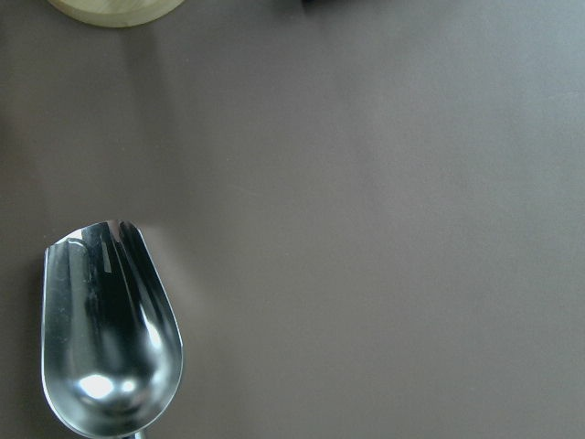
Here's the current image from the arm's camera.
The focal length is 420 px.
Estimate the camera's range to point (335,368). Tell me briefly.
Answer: I'd estimate 32.6 cm.
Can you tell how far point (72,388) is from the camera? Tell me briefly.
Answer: Looks like 29.0 cm.
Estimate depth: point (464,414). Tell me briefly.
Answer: Close to 32.9 cm.
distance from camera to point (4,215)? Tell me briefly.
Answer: Depth: 32.0 cm.
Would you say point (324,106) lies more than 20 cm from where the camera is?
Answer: yes
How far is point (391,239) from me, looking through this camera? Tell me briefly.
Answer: Point (391,239) sits about 32.5 cm away.
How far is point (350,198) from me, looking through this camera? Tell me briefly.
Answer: The camera is 32.4 cm from point (350,198).
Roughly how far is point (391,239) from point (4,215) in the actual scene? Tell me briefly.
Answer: approx 29.6 cm
